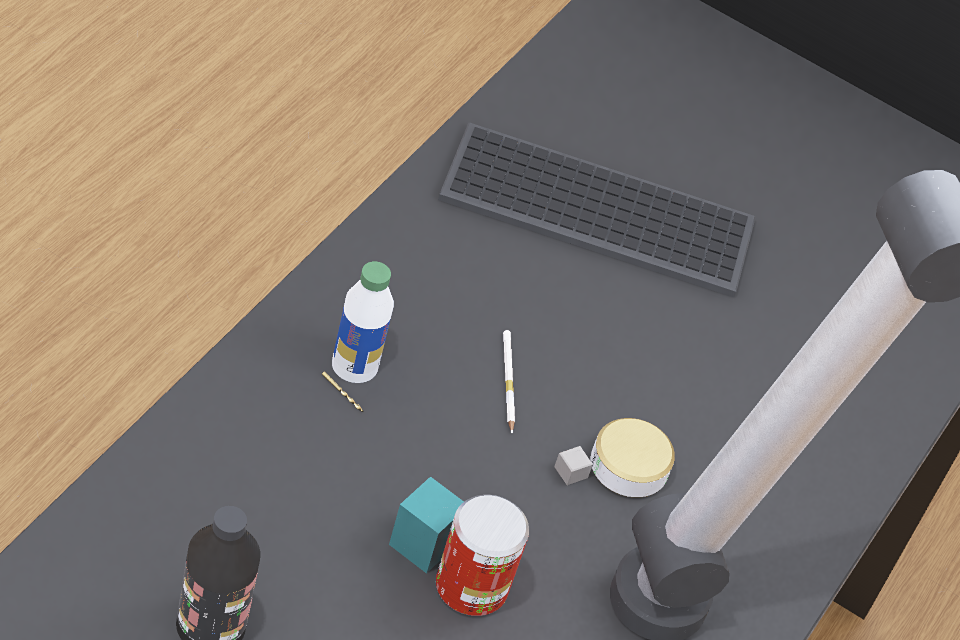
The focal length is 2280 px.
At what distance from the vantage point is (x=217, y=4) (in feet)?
13.53

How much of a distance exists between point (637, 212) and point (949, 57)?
1.522ft

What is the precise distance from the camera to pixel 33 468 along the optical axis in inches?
133.08

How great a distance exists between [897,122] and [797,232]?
0.27 m

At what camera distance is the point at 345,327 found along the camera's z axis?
7.784 ft

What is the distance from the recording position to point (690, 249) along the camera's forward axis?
2631 millimetres

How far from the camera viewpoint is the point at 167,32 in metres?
4.05

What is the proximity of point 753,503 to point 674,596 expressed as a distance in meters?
0.14

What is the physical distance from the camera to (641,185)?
268.6 cm

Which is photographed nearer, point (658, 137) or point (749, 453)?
point (749, 453)

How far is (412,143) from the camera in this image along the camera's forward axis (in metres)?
3.98

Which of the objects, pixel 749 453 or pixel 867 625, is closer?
pixel 749 453

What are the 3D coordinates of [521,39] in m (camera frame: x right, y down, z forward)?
(0.077, -0.520, 4.221)

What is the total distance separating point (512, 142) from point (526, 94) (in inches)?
4.28

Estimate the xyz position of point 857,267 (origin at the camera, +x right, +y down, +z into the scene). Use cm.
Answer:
(44.5, -6.2, 268.4)

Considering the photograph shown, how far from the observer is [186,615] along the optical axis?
214.1 centimetres
